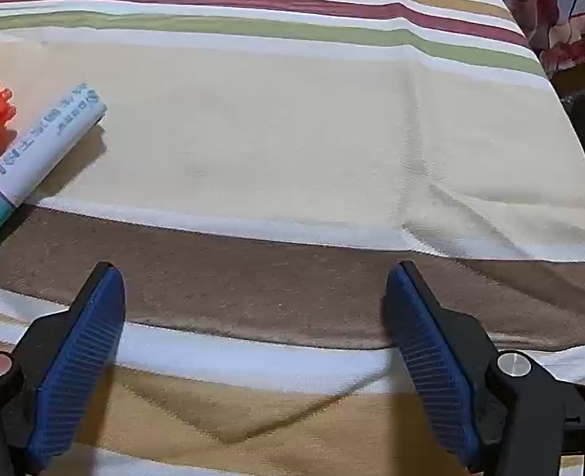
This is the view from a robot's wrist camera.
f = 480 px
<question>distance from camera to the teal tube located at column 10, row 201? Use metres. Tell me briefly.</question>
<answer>0.126 meters from the camera.</answer>
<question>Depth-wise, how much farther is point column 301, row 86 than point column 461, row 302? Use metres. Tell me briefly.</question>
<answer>By about 0.039 meters.</answer>
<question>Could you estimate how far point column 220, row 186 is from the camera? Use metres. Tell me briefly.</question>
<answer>0.142 meters, roughly.</answer>
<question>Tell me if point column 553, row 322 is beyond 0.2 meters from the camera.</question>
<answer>no</answer>
